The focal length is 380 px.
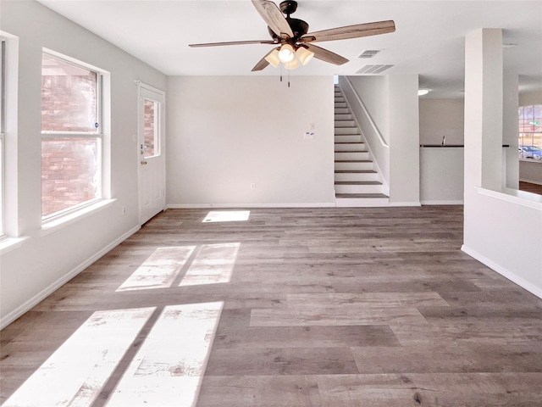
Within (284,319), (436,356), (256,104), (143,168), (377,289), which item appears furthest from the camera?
(256,104)

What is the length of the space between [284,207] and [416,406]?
18.1 feet

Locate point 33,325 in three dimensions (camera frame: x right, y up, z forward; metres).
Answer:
(-1.64, -0.84, 2.60)

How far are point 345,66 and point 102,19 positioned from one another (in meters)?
3.75

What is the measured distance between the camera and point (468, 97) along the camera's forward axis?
4.21m

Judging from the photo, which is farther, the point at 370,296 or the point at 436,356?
the point at 370,296

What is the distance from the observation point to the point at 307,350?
7.45ft

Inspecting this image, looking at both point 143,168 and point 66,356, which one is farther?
point 143,168

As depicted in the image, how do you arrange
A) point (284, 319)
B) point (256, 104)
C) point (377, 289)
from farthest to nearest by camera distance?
1. point (256, 104)
2. point (377, 289)
3. point (284, 319)

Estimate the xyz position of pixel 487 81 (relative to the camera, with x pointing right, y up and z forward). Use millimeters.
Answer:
(2253, 1266, 3934)

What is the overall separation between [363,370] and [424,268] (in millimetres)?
1994

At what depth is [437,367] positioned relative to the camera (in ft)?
6.84

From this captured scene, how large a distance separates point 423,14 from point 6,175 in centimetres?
383

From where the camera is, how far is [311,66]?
612 cm

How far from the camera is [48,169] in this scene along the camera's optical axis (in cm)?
336

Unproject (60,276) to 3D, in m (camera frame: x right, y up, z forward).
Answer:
(-1.87, -0.65, 3.36)

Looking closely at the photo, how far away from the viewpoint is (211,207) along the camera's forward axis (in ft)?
23.6

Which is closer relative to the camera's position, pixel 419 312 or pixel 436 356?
pixel 436 356

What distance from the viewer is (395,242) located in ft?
15.4

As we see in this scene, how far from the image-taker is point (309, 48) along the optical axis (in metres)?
3.35

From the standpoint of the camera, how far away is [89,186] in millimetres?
4246

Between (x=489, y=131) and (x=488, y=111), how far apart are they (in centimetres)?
20

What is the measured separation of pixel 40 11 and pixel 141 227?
3.19m
